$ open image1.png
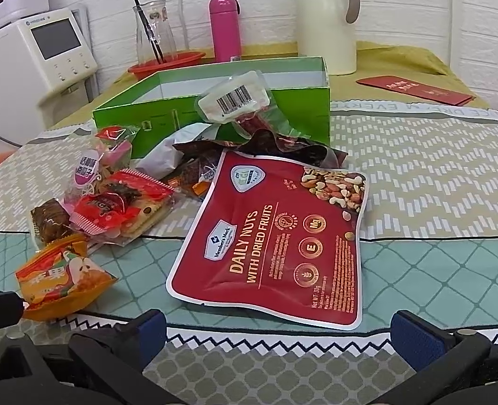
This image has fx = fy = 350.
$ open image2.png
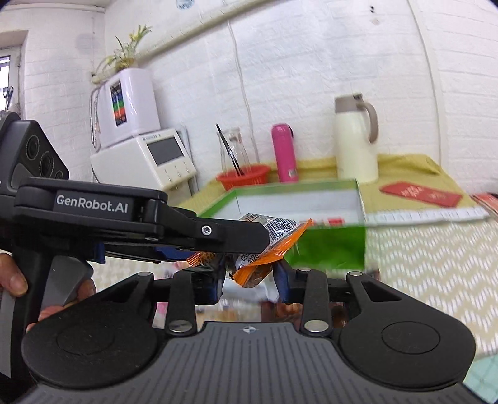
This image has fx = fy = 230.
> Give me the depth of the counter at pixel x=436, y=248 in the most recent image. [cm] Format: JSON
{"value_cm": 25.6}
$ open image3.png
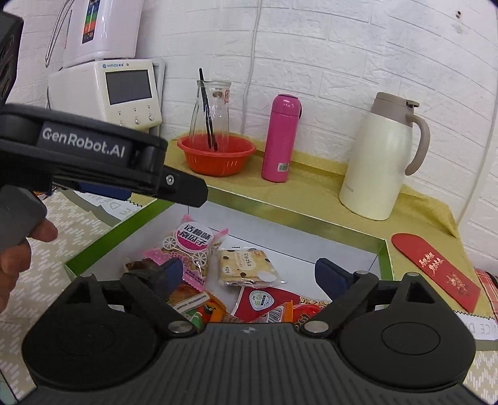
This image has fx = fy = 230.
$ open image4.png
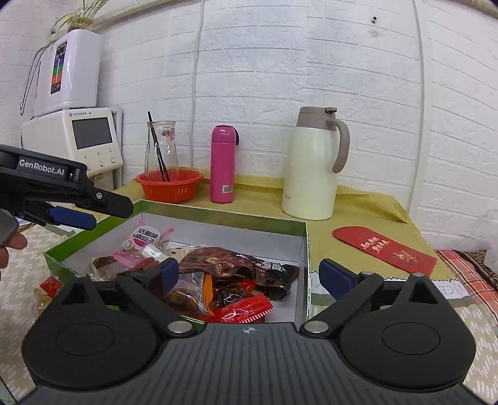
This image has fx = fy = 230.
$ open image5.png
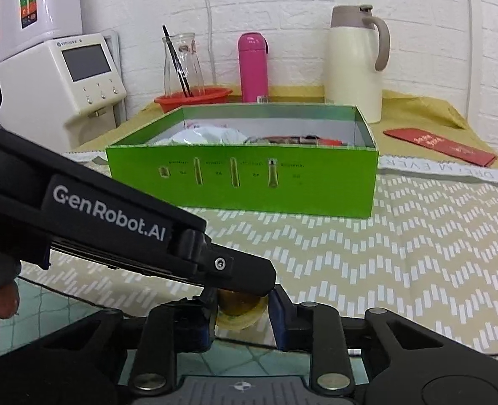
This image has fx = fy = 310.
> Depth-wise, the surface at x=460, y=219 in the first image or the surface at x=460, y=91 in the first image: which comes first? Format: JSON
{"value": "surface at x=460, y=219 in the first image"}
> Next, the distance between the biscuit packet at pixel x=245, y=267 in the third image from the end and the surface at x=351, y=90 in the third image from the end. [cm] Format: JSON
{"value_cm": 45.8}
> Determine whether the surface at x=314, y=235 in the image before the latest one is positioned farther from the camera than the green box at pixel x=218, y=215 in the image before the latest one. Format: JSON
{"value": true}
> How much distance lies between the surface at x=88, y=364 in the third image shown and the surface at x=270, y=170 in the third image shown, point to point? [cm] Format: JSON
{"value_cm": 50.3}
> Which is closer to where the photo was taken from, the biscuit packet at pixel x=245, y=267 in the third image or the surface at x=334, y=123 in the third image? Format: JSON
{"value": "biscuit packet at pixel x=245, y=267 in the third image"}
